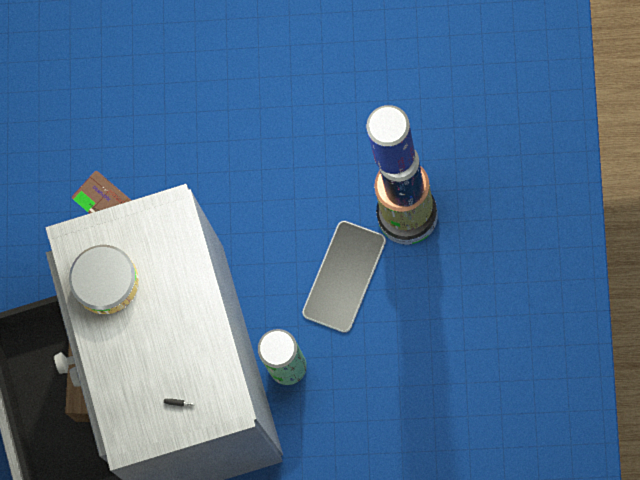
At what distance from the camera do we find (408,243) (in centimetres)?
307.4

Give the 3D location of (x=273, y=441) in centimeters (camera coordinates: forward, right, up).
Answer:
(291.9, -6.2, -26.9)

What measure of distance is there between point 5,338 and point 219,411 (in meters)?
0.474

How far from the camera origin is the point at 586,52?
3129 millimetres

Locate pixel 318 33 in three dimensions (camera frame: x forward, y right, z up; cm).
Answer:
(317.5, -0.2, 30.0)

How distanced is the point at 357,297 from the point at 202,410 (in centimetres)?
39.9

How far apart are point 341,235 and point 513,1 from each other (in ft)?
1.397

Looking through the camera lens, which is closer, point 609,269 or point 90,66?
point 90,66

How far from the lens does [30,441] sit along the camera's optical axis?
304.6 centimetres

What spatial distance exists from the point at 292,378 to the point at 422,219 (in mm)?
284

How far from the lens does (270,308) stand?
3.081 meters

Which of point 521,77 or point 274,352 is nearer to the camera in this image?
point 274,352

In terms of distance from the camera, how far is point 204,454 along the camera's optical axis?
2814 millimetres

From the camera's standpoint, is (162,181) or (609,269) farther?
(609,269)

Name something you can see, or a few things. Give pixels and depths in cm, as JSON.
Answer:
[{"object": "can", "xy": [282, 356], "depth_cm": 292.5}]

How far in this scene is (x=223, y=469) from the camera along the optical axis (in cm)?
295.3

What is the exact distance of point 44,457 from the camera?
119.64 inches

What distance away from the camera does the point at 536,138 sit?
3104 millimetres
